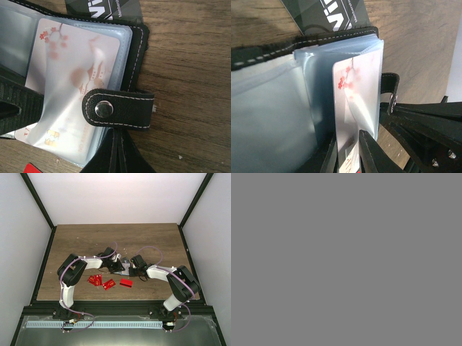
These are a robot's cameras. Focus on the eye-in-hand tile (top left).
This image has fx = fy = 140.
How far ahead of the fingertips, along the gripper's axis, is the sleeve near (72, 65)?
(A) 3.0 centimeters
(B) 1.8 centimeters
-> (B)
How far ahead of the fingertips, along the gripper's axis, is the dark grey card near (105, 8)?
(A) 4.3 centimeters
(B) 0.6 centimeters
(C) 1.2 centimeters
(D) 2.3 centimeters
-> (A)
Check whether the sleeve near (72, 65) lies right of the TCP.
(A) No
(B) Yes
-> (A)
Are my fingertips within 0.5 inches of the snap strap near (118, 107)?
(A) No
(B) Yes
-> (A)
